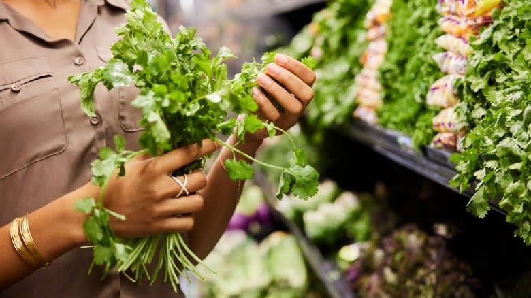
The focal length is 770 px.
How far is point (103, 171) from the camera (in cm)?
83.4
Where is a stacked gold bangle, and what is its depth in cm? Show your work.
Location: (25, 243)
Endpoints: (14, 219), (37, 267)
Size in the image = √((37 − 14)² + (267 − 219)²) = 53 px
True size ≈ 6.2 cm
Distance from the camera = focal length × true size ÷ size in the image = 770 × 6.2 ÷ 53 = 90.1 cm
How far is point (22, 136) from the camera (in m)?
0.965
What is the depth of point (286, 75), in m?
0.941
